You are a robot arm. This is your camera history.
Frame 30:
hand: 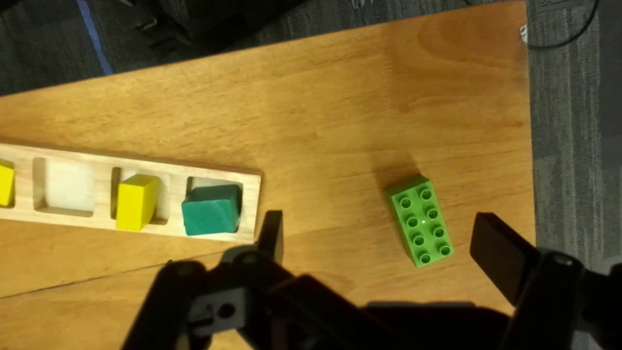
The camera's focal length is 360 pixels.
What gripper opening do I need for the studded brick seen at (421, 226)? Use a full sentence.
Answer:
A grasp on the studded brick seen at (421, 226) requires a jaw opening of about 3.1 cm.
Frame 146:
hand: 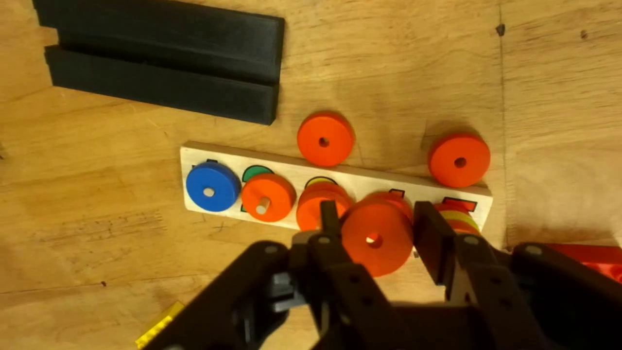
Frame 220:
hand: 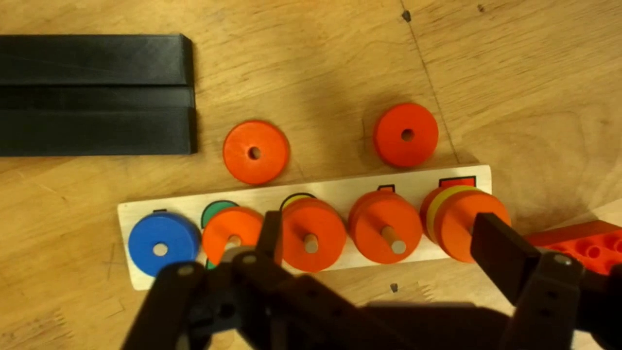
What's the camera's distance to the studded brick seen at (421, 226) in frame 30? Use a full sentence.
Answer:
The depth at the studded brick seen at (421, 226) in frame 30 is 26.5 cm.
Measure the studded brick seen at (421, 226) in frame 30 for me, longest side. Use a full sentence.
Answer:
The longest measurement of the studded brick seen at (421, 226) in frame 30 is around 6.6 cm.
